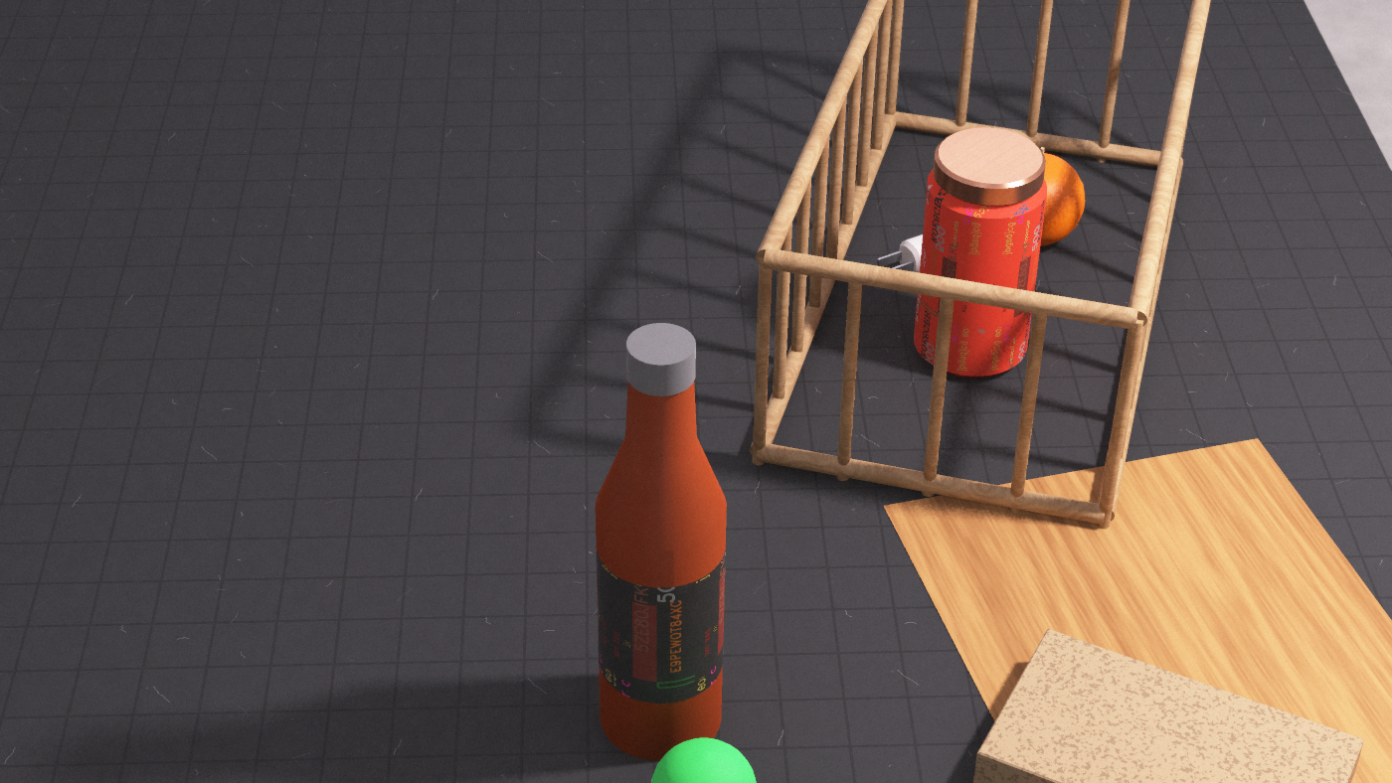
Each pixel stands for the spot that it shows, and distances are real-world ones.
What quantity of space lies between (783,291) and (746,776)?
1.034 ft

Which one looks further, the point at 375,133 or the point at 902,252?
the point at 375,133

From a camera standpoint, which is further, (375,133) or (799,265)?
(375,133)

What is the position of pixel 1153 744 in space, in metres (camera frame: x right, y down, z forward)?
(0.217, 0.168, 1.074)

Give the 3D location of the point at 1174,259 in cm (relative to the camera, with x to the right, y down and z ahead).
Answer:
(30.2, -8.3, 143.0)

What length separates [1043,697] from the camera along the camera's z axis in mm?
1098

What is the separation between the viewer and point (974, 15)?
4.847 ft

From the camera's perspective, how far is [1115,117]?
5.128 ft

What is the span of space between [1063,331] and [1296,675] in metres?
0.300

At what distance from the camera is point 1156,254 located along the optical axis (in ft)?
3.883

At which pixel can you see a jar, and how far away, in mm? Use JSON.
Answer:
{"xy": [981, 244], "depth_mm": 1266}

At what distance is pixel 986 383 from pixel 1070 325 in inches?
3.17

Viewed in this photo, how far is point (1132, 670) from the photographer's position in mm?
1113

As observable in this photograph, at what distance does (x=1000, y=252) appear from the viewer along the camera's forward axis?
1.270 metres

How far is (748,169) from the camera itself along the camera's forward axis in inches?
59.33

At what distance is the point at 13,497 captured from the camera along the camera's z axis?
1241 mm

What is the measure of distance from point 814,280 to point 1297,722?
0.411 meters

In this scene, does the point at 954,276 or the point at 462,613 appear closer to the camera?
the point at 462,613
